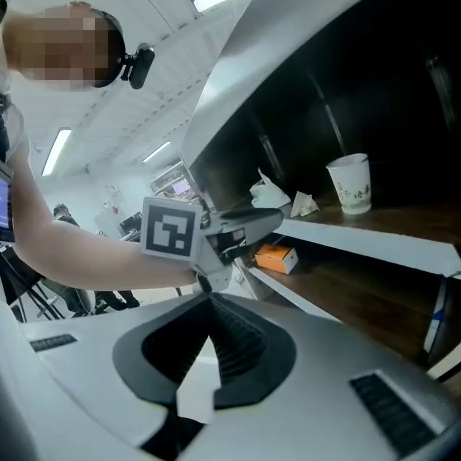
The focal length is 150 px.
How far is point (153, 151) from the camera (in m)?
3.869
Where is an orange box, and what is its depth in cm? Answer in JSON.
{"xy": [275, 258], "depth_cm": 55.1}
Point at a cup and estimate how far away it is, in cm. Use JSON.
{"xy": [350, 184], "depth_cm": 18.5}
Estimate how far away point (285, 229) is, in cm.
31.1
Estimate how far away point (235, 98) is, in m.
0.184
